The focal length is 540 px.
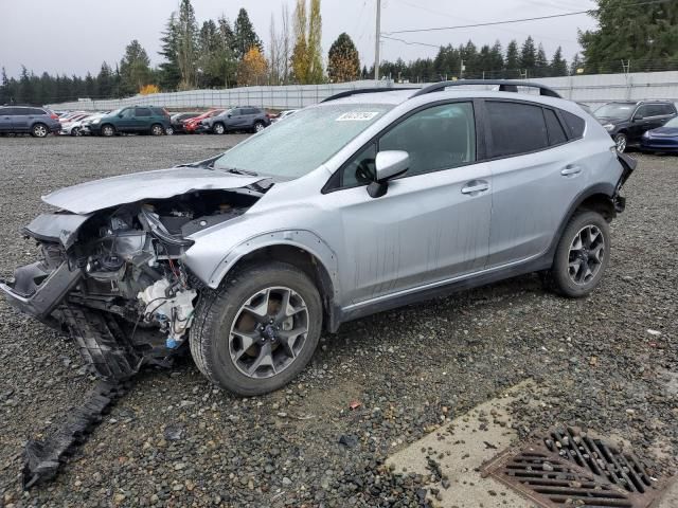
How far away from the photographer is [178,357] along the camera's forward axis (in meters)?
3.59

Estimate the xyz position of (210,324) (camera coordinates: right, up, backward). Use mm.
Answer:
(-697, -381, -2908)

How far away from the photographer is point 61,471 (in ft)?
8.37

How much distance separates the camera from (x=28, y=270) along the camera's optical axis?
11.7 feet

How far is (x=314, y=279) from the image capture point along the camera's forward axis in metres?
3.31

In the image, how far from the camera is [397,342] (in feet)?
12.7

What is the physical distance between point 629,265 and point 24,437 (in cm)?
552

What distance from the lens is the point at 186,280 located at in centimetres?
295

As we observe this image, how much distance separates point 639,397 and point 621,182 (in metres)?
2.30

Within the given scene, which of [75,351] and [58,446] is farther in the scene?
[75,351]

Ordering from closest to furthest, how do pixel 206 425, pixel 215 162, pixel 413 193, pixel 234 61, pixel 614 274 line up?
1. pixel 206 425
2. pixel 413 193
3. pixel 215 162
4. pixel 614 274
5. pixel 234 61

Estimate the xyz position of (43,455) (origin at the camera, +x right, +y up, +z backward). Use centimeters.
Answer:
(-142, -97, -258)

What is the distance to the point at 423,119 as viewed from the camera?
3.70 metres

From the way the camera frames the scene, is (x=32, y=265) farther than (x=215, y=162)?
No

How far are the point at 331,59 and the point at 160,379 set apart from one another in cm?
5967

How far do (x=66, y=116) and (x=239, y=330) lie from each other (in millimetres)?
33600

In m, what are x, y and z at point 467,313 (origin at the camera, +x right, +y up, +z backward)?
(1.05, -0.49, -4.36)

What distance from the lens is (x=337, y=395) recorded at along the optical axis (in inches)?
127

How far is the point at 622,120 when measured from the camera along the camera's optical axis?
54.5 feet

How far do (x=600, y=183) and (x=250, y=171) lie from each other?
2918mm

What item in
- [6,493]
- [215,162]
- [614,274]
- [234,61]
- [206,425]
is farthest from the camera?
[234,61]

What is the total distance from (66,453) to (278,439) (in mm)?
1034

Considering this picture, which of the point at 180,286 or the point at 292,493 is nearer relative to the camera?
the point at 292,493
